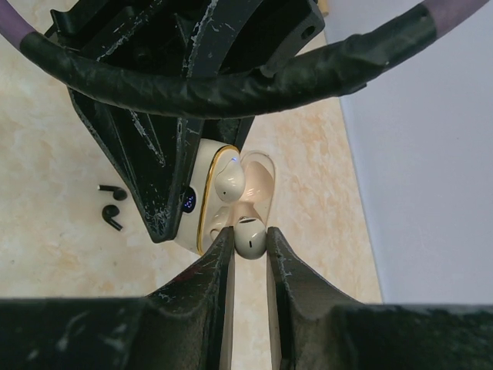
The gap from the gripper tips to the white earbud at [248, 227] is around 0.7 centimeters.
